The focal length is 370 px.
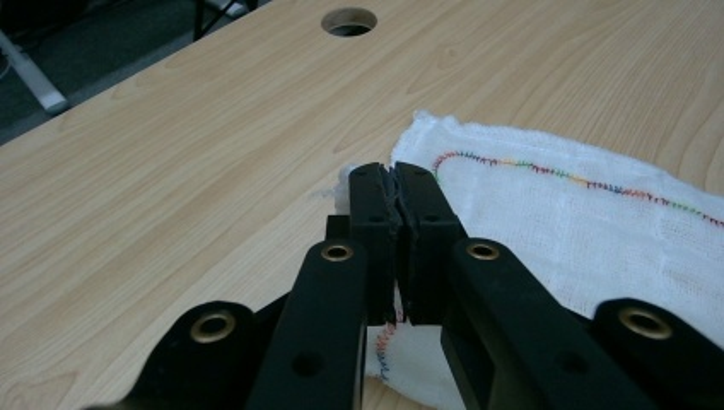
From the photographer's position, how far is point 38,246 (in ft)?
0.669

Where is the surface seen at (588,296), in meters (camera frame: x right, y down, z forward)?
(0.107, 0.043, 0.175)

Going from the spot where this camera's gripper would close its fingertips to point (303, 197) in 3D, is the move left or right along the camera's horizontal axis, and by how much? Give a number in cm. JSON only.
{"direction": "left", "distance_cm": 4.5}

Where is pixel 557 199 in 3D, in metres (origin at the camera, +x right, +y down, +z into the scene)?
(0.112, -0.004, 0.211)

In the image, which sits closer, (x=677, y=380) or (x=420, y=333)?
(x=677, y=380)

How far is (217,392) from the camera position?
0.166 ft

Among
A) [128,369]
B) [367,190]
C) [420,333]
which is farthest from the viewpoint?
[128,369]

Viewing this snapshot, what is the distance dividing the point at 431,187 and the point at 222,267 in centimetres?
13.6

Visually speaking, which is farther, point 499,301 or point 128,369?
point 128,369

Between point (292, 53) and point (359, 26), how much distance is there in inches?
2.84

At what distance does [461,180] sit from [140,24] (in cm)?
189.6

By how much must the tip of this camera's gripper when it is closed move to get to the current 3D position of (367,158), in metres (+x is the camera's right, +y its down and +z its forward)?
(-0.006, -0.032, 0.122)

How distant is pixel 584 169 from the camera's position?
0.726ft

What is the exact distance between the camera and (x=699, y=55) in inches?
11.20

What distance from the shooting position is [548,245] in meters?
0.194

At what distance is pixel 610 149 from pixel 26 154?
38.1 cm

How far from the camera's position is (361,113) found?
25.8 centimetres

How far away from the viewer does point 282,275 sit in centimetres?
19.0

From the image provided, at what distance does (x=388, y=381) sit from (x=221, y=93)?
231 millimetres

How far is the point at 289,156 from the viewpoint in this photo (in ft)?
0.777

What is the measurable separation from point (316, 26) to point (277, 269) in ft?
0.762

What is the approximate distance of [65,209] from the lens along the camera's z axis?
0.218 m

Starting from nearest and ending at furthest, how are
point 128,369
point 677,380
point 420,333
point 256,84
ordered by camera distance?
1. point 677,380
2. point 420,333
3. point 128,369
4. point 256,84

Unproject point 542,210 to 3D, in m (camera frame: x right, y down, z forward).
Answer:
(0.101, 0.003, 0.207)

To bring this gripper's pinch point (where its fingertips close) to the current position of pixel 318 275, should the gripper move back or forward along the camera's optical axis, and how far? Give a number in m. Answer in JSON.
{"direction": "back", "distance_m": 0.042}

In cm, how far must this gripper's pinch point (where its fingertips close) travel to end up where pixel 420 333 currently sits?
6.0

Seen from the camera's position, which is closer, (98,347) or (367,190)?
(367,190)
